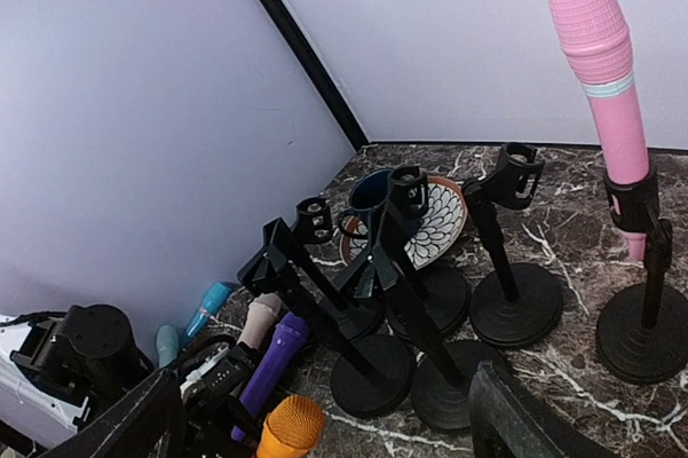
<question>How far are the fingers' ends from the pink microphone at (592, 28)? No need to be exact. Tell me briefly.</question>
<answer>Close to 0.21 m.</answer>
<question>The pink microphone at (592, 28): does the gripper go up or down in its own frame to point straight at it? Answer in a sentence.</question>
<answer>Move up.</answer>
